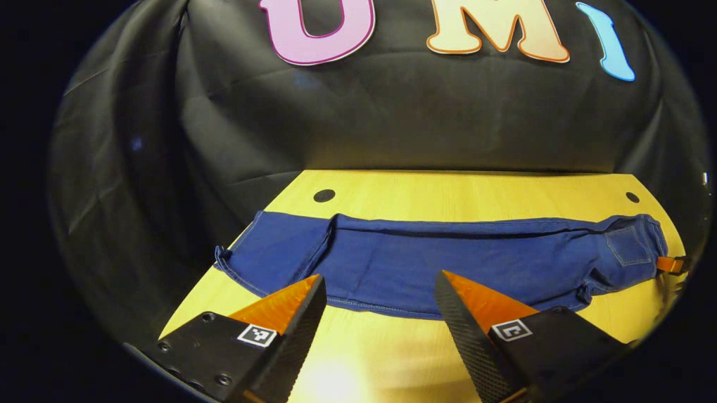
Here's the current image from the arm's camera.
Say which is nearer to the lens: the point at [251, 214] or the yellow wooden table seen at [490, 195]. Tell me briefly.
Answer:
Looks like the yellow wooden table seen at [490, 195].
The point at [223, 177] — depth? Answer in a sentence.
Answer:
The camera is 73.2 centimetres from the point at [223, 177].
I need to know: is the point at [286, 154] over 110 centimetres from the camera?
Answer:
no
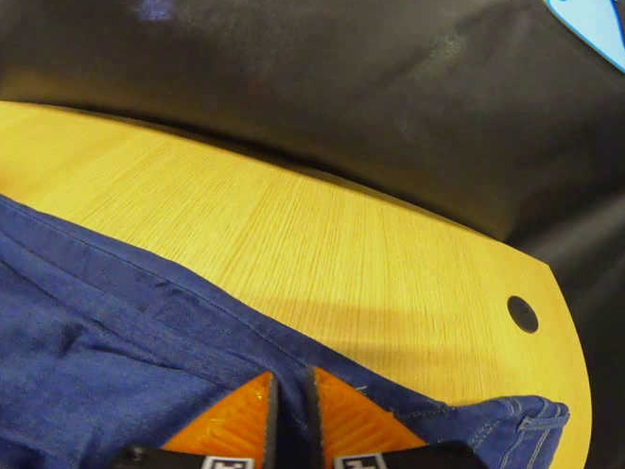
The point at [130, 365] — depth? Answer in a sentence.
Answer:
The camera is 12.0 centimetres from the point at [130, 365].
I need to know: is the booth wall seen at [303, 68] over 50 centimetres from the camera?
Answer:
no
